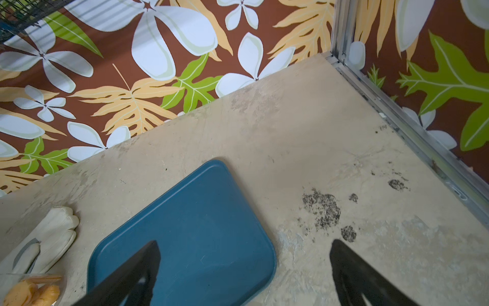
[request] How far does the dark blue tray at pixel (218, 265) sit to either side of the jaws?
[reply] 1.5 in to the left, roughly.
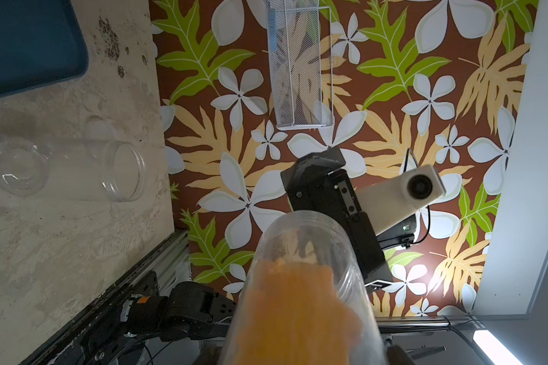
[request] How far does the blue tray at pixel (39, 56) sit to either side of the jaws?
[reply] 12.2 in to the left, roughly.
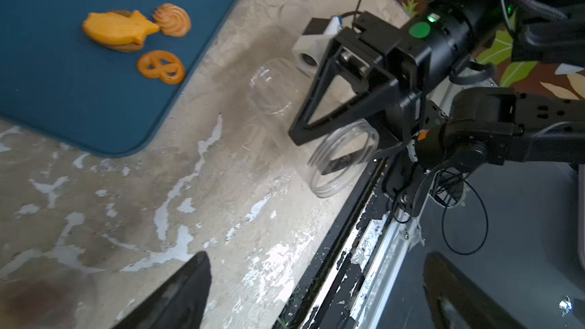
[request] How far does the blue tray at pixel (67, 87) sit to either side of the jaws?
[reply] 10.2 in to the left, roughly.
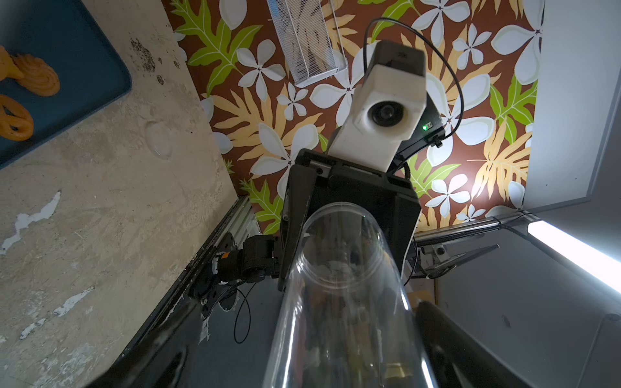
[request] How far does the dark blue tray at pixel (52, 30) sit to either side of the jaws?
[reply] 13.0 in to the left, roughly.
